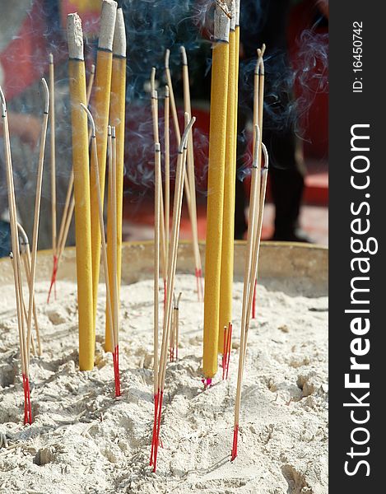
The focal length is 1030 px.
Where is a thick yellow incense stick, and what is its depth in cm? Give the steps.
Position in the image: (80, 192)
Edges: (75, 14), (87, 370)
Size in pixels = sqrt((87 - 75)^2 + (370 - 14)^2) = 356 px
Physical size ≈ 29.0 cm
Distance from the camera = focal length * physical size / size in pixels = 1030 * 29.0 / 356 = 83.9 cm
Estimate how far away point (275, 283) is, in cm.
115.0
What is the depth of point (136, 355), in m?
0.921
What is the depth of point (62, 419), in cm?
81.6
